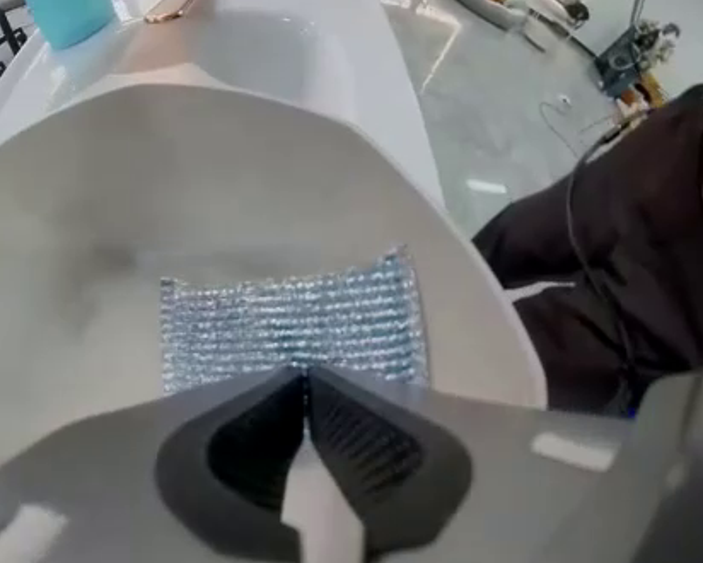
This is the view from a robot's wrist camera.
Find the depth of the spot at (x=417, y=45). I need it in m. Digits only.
1.322
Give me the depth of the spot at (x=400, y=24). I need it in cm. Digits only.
132.9
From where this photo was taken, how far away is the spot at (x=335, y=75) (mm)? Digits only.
157
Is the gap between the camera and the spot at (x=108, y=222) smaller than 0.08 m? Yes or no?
no
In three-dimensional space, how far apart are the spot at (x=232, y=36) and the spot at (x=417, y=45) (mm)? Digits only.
1914
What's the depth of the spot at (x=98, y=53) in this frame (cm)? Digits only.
10.1
